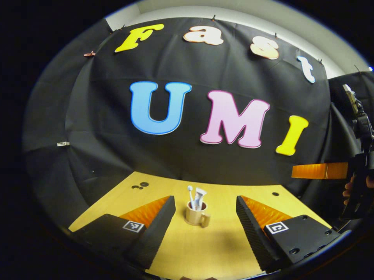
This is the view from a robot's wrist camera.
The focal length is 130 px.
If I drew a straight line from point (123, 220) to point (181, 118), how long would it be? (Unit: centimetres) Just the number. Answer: 60.2
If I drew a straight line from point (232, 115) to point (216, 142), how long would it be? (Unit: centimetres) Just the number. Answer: 18.2
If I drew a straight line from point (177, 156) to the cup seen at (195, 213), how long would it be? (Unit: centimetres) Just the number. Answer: 38.8
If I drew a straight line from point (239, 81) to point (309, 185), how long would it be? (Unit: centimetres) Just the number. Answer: 107.0
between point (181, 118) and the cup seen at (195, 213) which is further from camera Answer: point (181, 118)
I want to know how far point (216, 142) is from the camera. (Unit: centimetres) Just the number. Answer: 65.7
